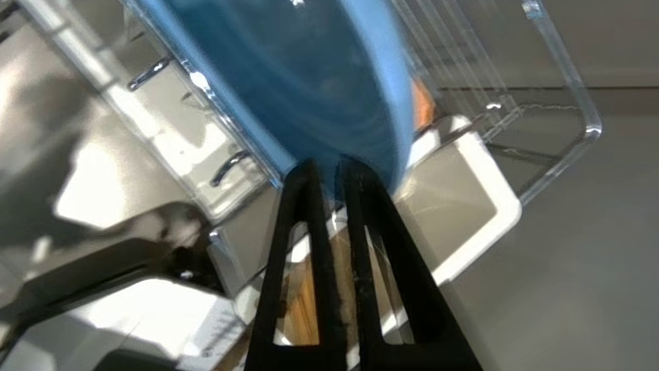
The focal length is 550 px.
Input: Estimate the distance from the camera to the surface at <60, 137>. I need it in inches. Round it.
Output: 31 inches
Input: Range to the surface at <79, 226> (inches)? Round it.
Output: 32 inches
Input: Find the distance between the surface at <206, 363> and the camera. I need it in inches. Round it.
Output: 25 inches
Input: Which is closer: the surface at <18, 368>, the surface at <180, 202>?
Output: The surface at <18, 368>
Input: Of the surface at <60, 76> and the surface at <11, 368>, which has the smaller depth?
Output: The surface at <11, 368>
